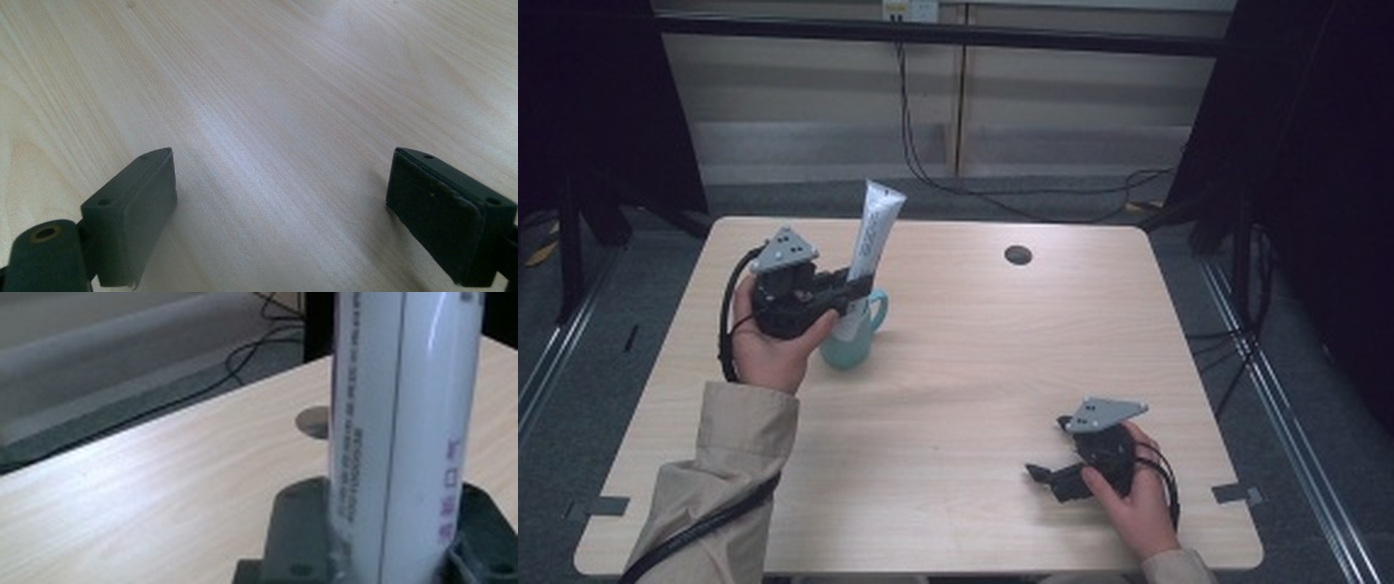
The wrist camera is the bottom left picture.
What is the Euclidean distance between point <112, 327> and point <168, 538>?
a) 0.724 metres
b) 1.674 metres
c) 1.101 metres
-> b
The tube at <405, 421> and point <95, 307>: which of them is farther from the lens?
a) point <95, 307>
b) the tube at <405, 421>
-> a
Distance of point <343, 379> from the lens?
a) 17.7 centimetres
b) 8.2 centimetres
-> b
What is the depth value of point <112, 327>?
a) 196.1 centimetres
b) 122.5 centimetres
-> a
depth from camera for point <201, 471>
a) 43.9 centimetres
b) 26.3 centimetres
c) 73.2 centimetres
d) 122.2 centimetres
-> a
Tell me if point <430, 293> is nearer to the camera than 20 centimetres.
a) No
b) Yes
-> b
